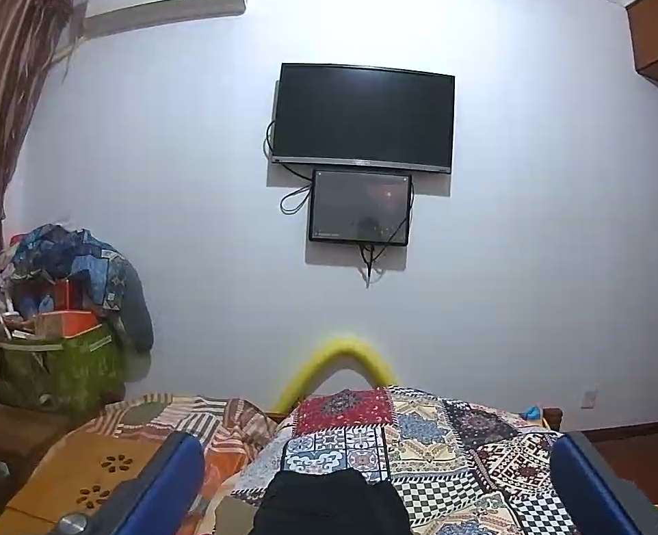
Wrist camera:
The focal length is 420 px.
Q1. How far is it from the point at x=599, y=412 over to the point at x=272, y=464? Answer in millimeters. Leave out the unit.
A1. 1848

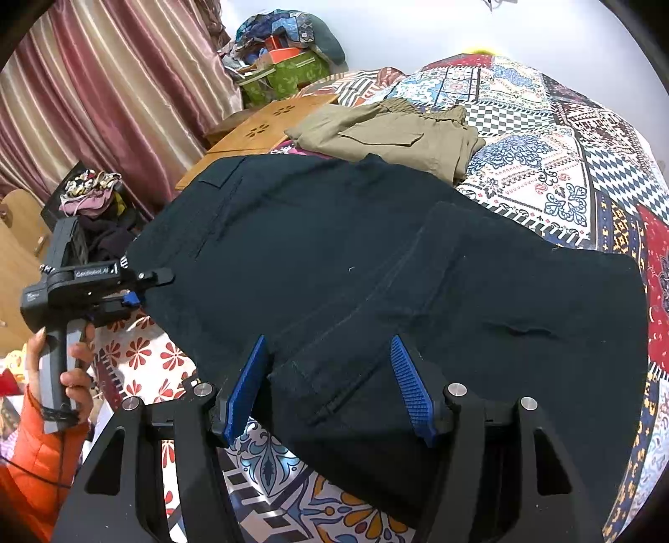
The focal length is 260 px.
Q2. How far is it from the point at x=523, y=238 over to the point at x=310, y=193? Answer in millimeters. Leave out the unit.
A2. 182

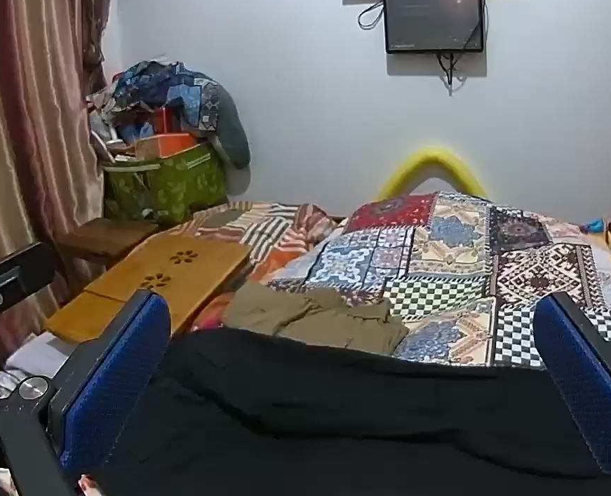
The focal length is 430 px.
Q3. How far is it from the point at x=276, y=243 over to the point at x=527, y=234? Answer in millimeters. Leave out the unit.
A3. 725

